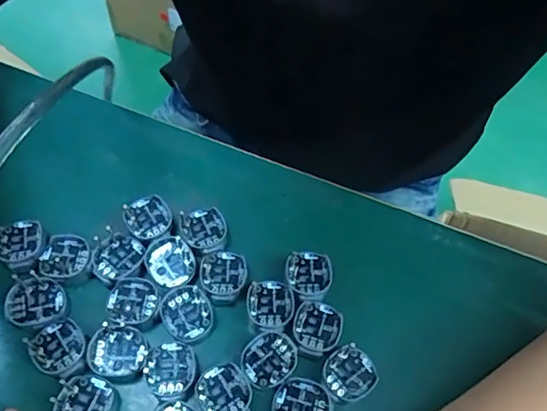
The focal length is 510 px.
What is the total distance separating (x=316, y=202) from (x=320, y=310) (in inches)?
2.87

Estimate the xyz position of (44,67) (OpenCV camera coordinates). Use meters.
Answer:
(-0.582, -0.350, 1.295)

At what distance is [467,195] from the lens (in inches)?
34.31

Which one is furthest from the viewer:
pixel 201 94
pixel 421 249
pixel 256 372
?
pixel 201 94

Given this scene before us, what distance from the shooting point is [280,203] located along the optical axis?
0.312 metres

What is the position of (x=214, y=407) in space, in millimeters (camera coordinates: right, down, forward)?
(-28, 97, 244)

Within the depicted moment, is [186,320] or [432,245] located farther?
[432,245]

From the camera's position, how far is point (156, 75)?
1608 millimetres

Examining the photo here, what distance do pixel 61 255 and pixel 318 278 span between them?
0.460ft

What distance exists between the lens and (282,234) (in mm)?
301

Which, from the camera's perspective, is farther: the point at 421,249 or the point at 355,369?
the point at 421,249

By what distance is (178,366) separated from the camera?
0.827 feet

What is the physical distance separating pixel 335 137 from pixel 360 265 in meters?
0.110

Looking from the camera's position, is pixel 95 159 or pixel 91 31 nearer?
pixel 95 159

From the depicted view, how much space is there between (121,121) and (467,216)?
710mm

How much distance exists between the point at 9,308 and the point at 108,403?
72 mm

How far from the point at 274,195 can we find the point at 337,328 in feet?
0.303

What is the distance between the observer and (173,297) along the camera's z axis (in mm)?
270

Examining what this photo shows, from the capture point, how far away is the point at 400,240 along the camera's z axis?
0.309 m

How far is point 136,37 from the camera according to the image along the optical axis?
1.392 meters

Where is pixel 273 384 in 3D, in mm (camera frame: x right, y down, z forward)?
(0, 88, 250)

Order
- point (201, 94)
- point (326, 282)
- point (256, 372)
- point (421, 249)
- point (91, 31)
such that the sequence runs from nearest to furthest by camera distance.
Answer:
point (256, 372) < point (326, 282) < point (421, 249) < point (201, 94) < point (91, 31)

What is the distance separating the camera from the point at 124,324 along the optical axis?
0.260 m
